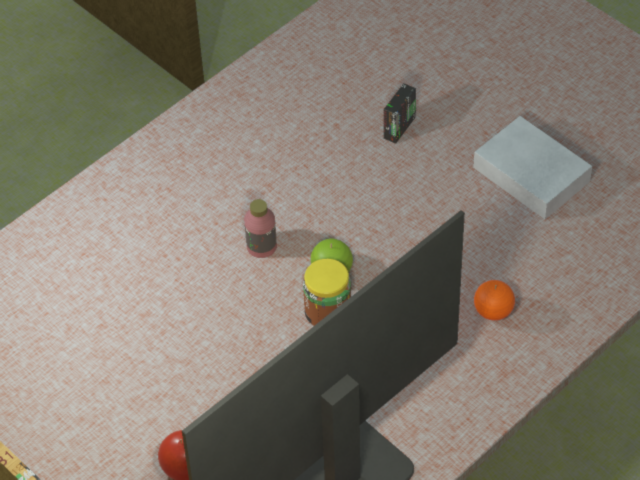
Find the distance between the bottle @ 260,230 and the camera. (in cm)
Estimated at 323 cm.
What's the camera's distance to the jar @ 325,288 in cm?
Roughly 311 cm.
Compute the depth of the surface at 564,183 in camera coordinates. (in cm)
332 cm, roughly.
From this vantage point, how far off is the box @ 399,113 in cm?
Roughly 340 cm.
Which has the larger distance to the camera, the surface at 180,435 or the surface at 71,110?
The surface at 71,110 is more distant.
For the log: distance between the box @ 399,113 and the jar @ 325,288 in cm?
Straight line: 44 cm.
I want to know how far the surface at 514,182 is from the camera. (in cm)
333 cm or so.
Under 500 cm from the camera, the surface at 291,463?
yes
